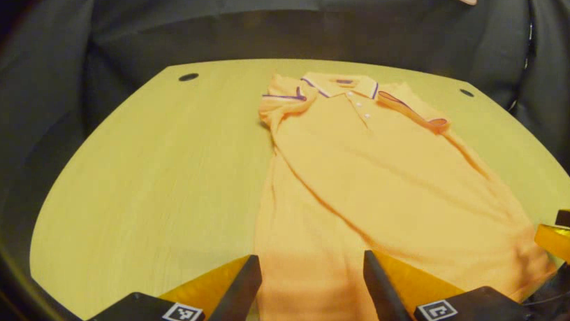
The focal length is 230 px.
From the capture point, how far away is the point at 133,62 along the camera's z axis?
0.620 m

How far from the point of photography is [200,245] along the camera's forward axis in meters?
0.205

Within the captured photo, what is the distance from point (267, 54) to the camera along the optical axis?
2.025 ft

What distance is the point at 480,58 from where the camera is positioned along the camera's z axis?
1.472 ft

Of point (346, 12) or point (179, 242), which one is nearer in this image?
point (179, 242)

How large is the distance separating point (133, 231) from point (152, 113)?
0.957ft

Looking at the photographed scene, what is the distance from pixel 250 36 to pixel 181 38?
0.776 feet

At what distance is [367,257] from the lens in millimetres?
128

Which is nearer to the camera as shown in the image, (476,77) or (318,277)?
(318,277)

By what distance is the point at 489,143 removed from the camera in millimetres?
313

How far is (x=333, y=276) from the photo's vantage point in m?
0.176

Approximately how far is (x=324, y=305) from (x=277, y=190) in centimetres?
15.0

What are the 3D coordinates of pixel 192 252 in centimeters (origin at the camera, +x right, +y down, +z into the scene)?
(-9.8, 10.6, 19.9)

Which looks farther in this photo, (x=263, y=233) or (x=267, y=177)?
(x=267, y=177)

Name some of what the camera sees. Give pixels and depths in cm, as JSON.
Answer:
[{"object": "light wooden table", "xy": [143, 180], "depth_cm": 27.0}, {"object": "orange polo shirt", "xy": [367, 194], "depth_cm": 24.4}]

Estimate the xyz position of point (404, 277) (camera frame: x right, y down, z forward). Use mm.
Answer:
(63, 74, 94)

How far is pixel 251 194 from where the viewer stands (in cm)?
25.4

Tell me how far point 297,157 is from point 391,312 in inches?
9.30
